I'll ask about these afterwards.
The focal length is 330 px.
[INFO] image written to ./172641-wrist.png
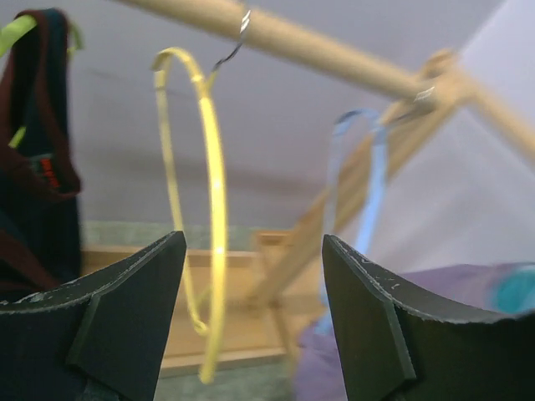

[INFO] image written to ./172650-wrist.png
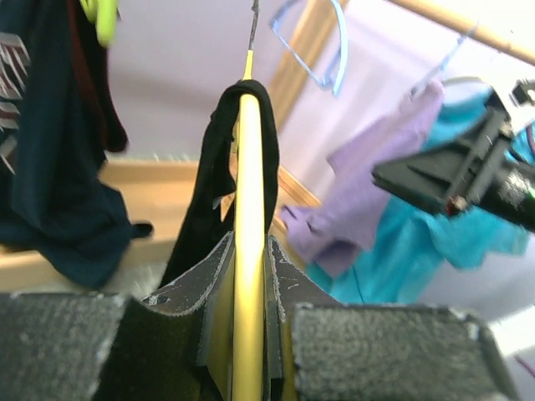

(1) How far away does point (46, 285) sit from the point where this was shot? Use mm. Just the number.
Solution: 452
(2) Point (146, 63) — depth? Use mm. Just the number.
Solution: 696
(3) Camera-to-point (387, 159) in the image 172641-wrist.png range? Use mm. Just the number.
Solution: 420
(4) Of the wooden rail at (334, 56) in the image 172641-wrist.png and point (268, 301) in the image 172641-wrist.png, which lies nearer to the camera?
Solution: wooden rail at (334, 56) in the image 172641-wrist.png
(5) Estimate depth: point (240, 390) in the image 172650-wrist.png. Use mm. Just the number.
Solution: 95
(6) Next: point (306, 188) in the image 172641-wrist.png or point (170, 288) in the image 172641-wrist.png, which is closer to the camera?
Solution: point (170, 288) in the image 172641-wrist.png
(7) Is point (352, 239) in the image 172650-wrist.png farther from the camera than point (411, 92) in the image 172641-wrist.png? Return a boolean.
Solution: true
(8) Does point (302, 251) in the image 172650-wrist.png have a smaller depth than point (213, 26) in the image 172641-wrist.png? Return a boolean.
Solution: false
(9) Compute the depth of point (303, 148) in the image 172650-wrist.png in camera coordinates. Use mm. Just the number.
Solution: 990
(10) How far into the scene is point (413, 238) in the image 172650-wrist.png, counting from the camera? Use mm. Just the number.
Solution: 527
